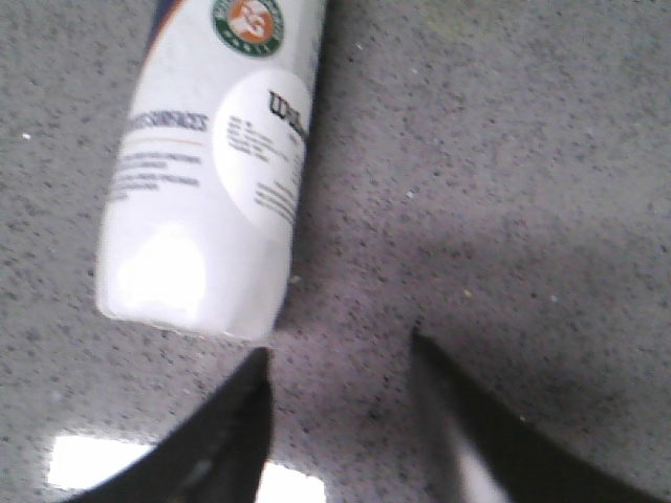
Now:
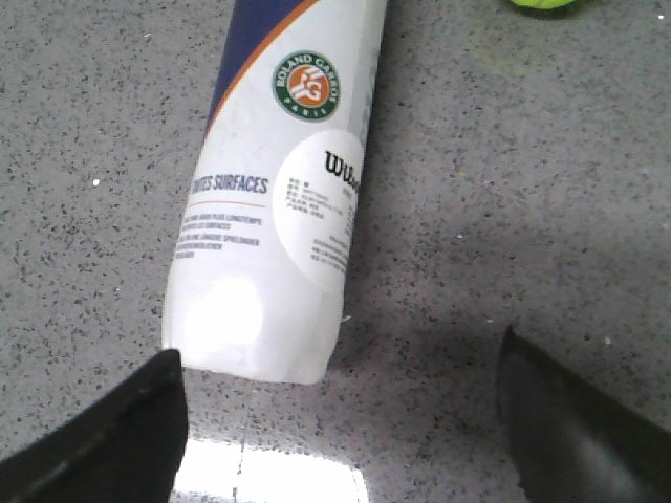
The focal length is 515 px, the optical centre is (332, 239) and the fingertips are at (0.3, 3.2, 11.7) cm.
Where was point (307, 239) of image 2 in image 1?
[250, 182]
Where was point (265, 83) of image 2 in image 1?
[203, 14]
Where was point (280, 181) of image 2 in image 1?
[220, 119]
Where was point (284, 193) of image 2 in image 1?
[225, 131]
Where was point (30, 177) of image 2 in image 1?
out of view
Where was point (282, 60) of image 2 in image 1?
out of view
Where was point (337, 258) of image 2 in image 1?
[282, 206]
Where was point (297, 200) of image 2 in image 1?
[239, 140]
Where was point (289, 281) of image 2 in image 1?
[231, 225]
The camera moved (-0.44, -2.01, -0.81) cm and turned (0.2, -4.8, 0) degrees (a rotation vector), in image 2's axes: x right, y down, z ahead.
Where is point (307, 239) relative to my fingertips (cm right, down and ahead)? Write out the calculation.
Match in image 1: (250, 182)
Lens distortion: small
Corrected for the turn = (250, 182) rotated by (-0.2, 4.8, 0) degrees = (294, 184)
Shift in y = 184 − 239 = -55 px
Pixels from centre = 184 − 239 = -55 px
Depth = (focal length × move down − pixels from centre × move ahead) ÷ shift = (515 × (-2.01) − (-55) × (-0.81)) ÷ (-55) = (-1035.15 − 44.55) ÷ (-55) = -1079.7 ÷ (-55) = 19.6 cm
Right of the camera = (x − centre x) × depth ÷ focal length = (307 − 332) × 19.6 ÷ 515 = -1.0 cm
Down from the camera = (y − centre y) × depth ÷ focal length = (239 − 239) × 19.6 ÷ 515 = 0.0 cm
From the fingertips = (right, down, depth) − fingertips = (-1.0, 0.0, 19.6) − (0.3, 3.2, 11.7) = (-1.3, -3.2, 7.9) cm
Is that point where the fingertips would close? no
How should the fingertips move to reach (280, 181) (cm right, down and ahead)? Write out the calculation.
Match in image 1: (220, 119)
Lens distortion: small
Corrected for the turn = (220, 119) rotated by (-0.2, 4.8, 0) degrees = (265, 123)
Shift in y = 123 − 181 = -58 px
Pixels from centre = 123 − 239 = -116 px
Depth = (focal length × move down − pixels from centre × move ahead) ÷ shift = (515 × (-2.01) − (-116) × (-0.81)) ÷ (-58) = (-1035.15 − 93.96) ÷ (-58) = -1129.11 ÷ (-58) = 19.5 cm
Right of the camera = (x − centre x) × depth ÷ focal length = (280 − 332) × 19.5 ÷ 515 = -2.0 cm
Down from the camera = (y − centre y) × depth ÷ focal length = (181 − 239) × 19.5 ÷ 515 = -2.2 cm
From the fingertips = (right, down, depth) − fingertips = (-2.0, -2.2, 19.5) − (0.3, 3.2, 11.7) = (-2.3, -5.4, 7.8) cm
Is that point where the fingertips would close? no
